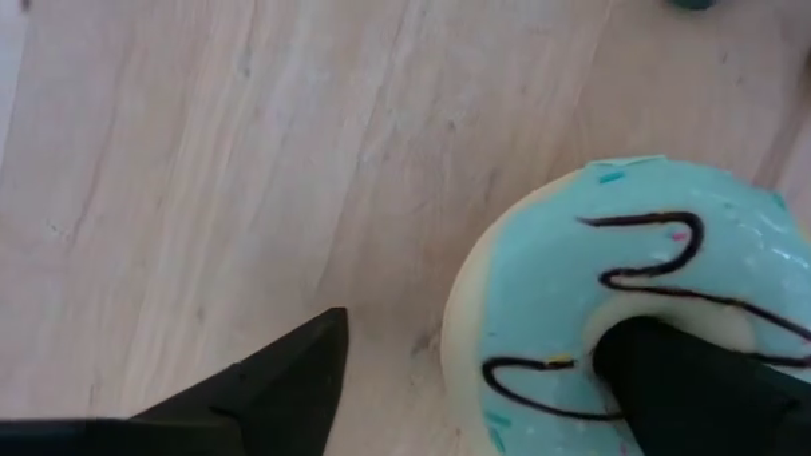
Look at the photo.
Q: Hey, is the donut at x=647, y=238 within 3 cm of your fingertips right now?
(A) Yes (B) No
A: (B)
